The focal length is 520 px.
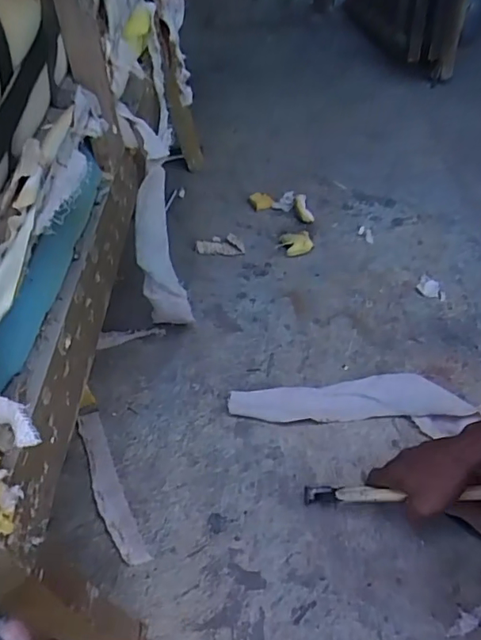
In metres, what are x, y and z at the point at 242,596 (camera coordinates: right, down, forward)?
(0.003, 0.319, 0.586)

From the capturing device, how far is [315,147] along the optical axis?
4.896 feet

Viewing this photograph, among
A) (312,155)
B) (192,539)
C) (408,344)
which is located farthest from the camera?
(312,155)

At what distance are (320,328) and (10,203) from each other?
61.2cm

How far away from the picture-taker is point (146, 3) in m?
0.736

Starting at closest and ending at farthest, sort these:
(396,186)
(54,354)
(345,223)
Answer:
(54,354)
(345,223)
(396,186)

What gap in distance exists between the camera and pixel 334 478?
0.678 meters

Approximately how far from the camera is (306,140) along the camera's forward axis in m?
1.502

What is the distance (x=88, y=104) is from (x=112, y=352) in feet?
1.508

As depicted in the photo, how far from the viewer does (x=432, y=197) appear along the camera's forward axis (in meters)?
1.159

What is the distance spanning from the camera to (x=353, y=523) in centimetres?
63.6

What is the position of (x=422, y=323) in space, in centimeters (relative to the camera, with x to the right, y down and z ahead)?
(30.9, 0.6, 87.5)

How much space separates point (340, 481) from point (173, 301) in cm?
35.9

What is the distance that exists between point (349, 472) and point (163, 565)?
0.264 meters

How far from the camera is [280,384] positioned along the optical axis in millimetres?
784

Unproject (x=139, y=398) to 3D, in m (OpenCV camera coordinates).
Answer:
(-0.153, 0.119, 0.784)

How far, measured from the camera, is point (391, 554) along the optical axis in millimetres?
609

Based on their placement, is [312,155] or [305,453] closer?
[305,453]

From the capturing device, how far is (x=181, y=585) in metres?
0.596

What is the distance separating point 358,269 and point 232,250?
9.71 inches

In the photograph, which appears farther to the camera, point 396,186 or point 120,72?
point 396,186

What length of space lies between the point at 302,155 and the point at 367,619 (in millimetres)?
1206

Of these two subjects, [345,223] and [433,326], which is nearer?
[433,326]
